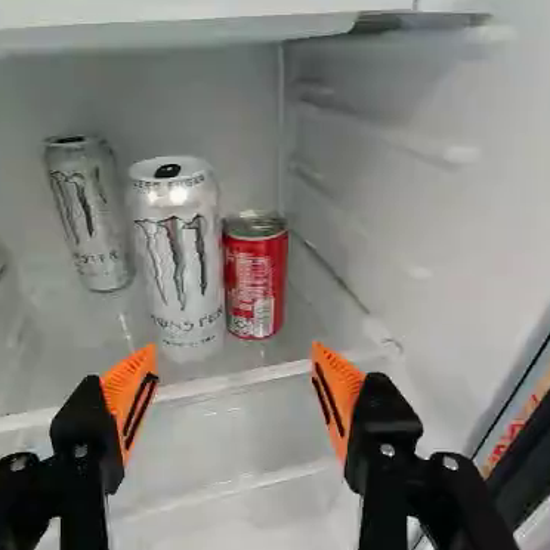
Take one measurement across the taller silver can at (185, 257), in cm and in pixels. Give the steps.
Physical span ~ 5.9 cm
Endpoints: (138, 262), (221, 255)
Span in pixels = sqrt((221 - 138)**2 + (262 - 255)**2) = 83 px
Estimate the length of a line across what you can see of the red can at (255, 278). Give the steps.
Physical span ~ 11.0 cm
Endpoints: (255, 212), (255, 339)
Span in pixels = 339 - 212 = 127 px
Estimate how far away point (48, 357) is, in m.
0.50
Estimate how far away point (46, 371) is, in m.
0.49
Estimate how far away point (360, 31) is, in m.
0.28
